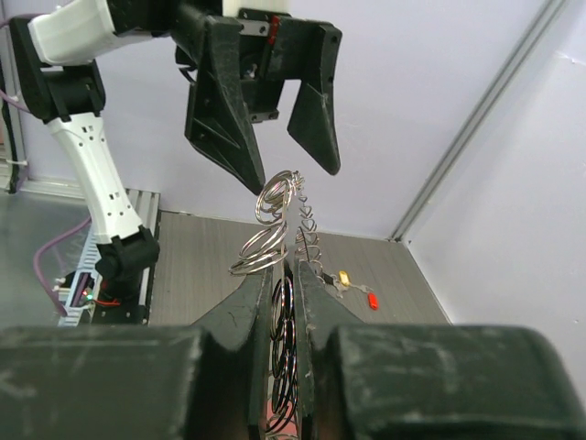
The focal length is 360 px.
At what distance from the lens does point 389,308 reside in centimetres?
86.1

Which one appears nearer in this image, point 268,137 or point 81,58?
point 81,58

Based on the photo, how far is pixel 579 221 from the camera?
0.666 m

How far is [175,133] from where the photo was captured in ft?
2.657

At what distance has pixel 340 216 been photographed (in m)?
1.063

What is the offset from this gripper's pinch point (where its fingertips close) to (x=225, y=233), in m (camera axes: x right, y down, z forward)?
(-0.150, 0.004, 0.730)

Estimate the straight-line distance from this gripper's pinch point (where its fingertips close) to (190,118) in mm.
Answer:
174

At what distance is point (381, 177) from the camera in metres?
0.990

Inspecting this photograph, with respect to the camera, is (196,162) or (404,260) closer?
(196,162)

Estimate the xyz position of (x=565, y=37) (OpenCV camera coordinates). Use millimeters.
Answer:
(567, -382, 730)

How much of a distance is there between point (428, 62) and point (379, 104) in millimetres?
136

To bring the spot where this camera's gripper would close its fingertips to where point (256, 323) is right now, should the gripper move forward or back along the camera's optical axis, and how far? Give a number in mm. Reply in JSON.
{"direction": "back", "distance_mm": 66}

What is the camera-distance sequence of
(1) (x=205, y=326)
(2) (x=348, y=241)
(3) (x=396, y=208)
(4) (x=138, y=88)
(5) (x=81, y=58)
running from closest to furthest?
(1) (x=205, y=326) → (5) (x=81, y=58) → (4) (x=138, y=88) → (2) (x=348, y=241) → (3) (x=396, y=208)

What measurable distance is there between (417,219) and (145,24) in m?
0.926

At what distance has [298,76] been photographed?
318 millimetres

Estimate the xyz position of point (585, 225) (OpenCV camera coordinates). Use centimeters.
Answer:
(54.8, 0.2, 65.6)

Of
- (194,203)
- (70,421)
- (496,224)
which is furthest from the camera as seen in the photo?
(194,203)

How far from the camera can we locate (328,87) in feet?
1.013

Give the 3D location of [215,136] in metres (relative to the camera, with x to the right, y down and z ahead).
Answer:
(-0.056, -0.068, 0.279)

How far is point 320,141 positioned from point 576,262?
628 mm

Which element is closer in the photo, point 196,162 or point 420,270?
point 196,162

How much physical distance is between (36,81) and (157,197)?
0.443 metres

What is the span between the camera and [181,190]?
2.995 ft

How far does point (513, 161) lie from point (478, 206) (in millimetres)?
130

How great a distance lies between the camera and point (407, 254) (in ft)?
3.475

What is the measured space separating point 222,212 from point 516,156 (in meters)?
0.724

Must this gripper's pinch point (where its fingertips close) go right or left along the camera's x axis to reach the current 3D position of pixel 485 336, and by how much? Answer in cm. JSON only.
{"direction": "right", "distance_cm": 2.1}
